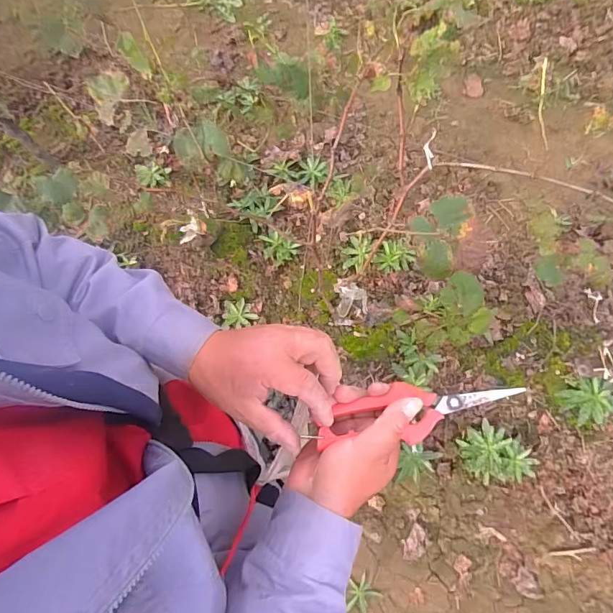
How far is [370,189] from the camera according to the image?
5.425ft

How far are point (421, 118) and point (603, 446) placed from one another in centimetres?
143.7

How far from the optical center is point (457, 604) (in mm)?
1209

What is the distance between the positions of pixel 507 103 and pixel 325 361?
1.869 m

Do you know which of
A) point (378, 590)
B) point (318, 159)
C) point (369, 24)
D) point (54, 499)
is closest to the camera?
point (54, 499)

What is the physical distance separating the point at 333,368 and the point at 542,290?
1.382m

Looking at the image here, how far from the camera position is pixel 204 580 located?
298 mm

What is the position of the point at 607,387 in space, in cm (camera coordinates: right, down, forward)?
(95.3, 25.6, 129.3)

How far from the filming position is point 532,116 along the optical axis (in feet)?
5.489

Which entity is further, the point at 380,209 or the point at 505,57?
the point at 505,57

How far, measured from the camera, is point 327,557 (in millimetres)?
338

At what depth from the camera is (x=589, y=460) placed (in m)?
1.298

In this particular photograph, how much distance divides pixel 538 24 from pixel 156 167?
1737mm

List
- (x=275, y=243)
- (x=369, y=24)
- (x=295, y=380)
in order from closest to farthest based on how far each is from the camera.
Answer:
(x=295, y=380) < (x=369, y=24) < (x=275, y=243)

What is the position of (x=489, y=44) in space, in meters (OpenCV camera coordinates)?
(0.813, -1.160, 1.788)

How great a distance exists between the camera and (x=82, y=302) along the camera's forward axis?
1.261ft

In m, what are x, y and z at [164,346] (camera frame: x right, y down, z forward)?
(-0.130, 0.036, 0.383)

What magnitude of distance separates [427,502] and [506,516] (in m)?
0.240

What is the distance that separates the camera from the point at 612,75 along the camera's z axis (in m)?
1.673

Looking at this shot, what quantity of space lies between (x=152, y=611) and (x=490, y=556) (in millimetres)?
1328

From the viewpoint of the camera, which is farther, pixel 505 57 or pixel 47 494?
pixel 505 57

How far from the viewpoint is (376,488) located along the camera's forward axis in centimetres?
34.8

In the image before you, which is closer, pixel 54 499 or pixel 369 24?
pixel 54 499
